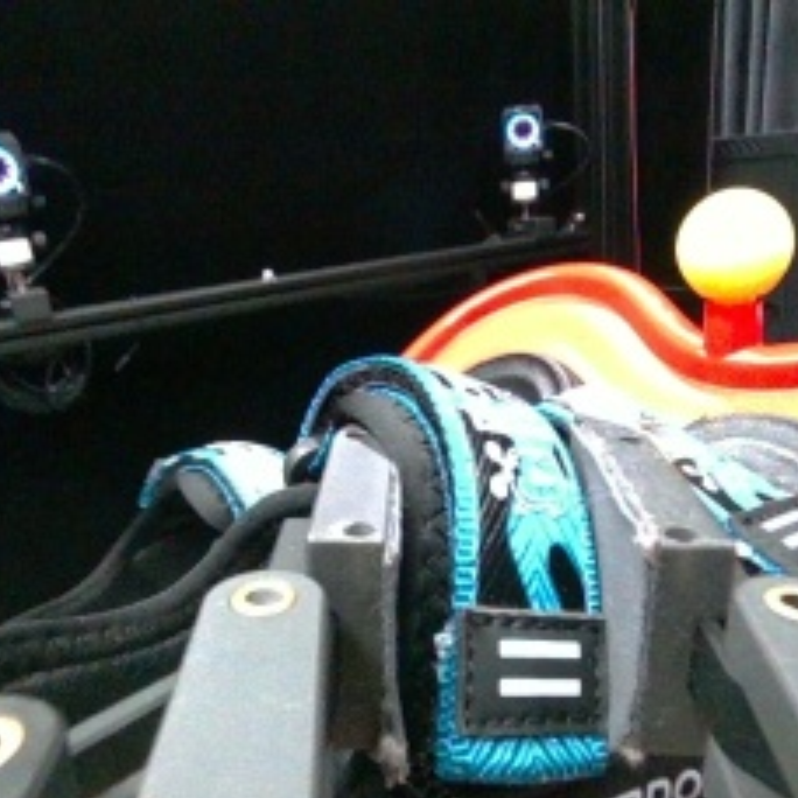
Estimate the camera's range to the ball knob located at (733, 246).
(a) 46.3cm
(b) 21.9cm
b
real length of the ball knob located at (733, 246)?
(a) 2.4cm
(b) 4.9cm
b
